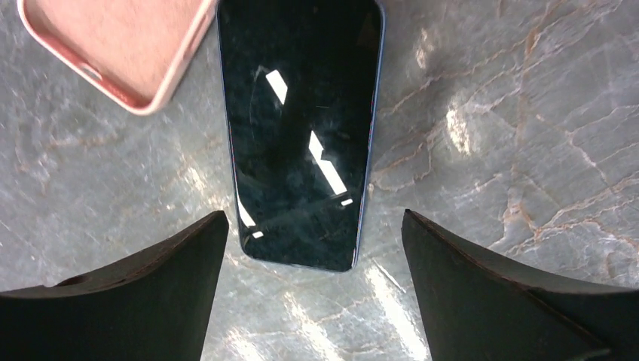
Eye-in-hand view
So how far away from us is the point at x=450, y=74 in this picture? 0.141 meters
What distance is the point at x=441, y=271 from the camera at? 0.103 meters
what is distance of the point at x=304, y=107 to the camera 0.149 meters
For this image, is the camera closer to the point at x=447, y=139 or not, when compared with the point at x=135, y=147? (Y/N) Y
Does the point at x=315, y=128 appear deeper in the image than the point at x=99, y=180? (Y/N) N
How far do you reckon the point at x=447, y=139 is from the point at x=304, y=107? 0.069 meters
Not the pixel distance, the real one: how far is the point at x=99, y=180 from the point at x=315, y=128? 0.146 meters
